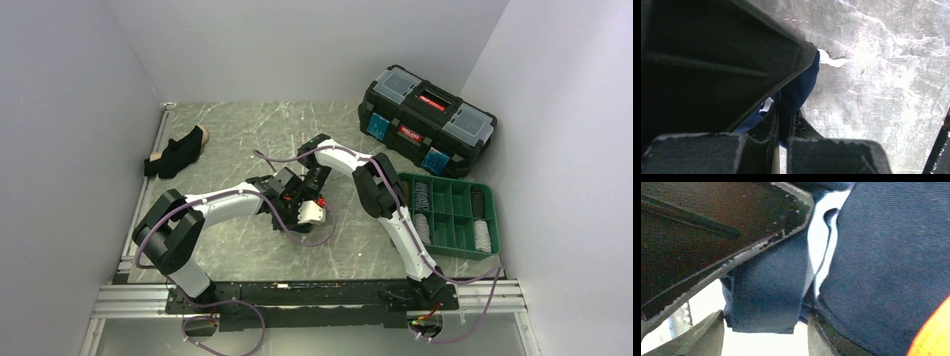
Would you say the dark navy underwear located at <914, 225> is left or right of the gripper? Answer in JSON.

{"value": "right"}

